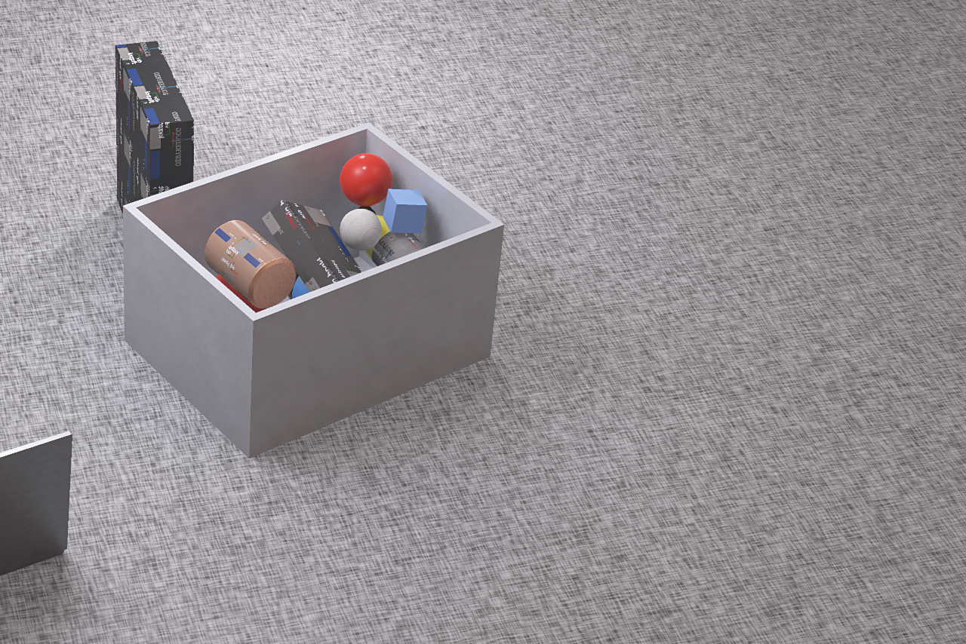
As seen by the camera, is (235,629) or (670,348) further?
(670,348)

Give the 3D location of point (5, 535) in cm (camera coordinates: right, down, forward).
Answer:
(-55.9, 25.1, 269.2)

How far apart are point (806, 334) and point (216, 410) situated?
863mm

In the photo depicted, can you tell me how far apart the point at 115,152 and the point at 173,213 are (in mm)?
495

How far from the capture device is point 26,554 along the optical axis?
2.736 metres

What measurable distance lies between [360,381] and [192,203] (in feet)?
1.084

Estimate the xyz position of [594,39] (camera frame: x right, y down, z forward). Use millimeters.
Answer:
(190, -481, 3916)

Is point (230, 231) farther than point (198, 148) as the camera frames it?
No

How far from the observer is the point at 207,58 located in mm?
3757

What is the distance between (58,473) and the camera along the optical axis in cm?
267.3

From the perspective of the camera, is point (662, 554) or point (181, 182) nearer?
point (662, 554)

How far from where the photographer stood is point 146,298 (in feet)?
9.954

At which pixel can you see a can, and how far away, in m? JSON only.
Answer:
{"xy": [250, 264], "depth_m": 2.922}

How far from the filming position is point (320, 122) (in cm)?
362.6

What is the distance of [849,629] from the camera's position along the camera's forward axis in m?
2.785

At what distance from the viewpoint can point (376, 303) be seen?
116.27 inches

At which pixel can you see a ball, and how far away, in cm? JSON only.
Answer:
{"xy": [361, 229], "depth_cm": 307.8}

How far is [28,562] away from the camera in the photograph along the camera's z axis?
275.0 cm

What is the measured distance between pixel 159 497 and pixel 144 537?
77 millimetres
